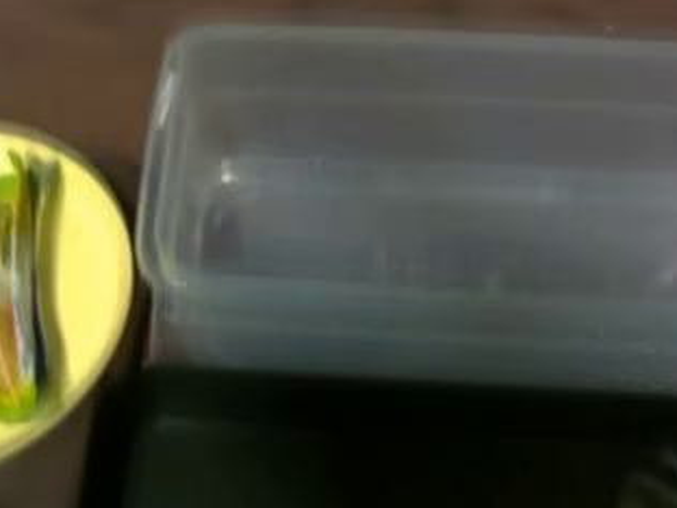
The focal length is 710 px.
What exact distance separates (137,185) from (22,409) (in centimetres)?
13.7

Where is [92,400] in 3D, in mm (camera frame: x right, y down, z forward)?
(-112, 66, 306)

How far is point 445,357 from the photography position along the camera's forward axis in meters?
0.28

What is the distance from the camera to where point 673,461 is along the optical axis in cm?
33.1

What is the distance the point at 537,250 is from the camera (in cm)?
37.4

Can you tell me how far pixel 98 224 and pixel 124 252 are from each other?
24mm

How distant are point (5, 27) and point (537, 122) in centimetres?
32.6

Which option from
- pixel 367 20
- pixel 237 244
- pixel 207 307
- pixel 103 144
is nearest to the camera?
pixel 207 307

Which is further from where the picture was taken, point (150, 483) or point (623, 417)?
point (623, 417)

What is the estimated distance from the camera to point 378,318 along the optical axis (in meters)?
0.25

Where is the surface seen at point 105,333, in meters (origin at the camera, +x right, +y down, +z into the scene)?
(-0.108, 0.037, 0.315)

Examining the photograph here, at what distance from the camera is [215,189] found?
0.37 metres

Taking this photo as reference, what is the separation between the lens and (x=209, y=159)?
368 mm

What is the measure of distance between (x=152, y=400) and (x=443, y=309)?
13.5 cm

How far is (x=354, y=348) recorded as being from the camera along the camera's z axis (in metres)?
0.28

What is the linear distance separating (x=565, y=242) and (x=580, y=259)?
0.038ft

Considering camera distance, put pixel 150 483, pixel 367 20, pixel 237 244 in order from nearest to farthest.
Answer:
1. pixel 150 483
2. pixel 237 244
3. pixel 367 20

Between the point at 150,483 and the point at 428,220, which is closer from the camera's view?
the point at 150,483

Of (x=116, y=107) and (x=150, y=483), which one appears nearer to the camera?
(x=150, y=483)

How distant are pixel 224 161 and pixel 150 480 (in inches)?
6.59

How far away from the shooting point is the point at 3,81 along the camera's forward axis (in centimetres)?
40.5

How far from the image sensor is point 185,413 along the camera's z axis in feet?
1.01

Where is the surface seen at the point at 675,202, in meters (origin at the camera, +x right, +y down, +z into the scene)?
(0.176, -0.027, 0.397)
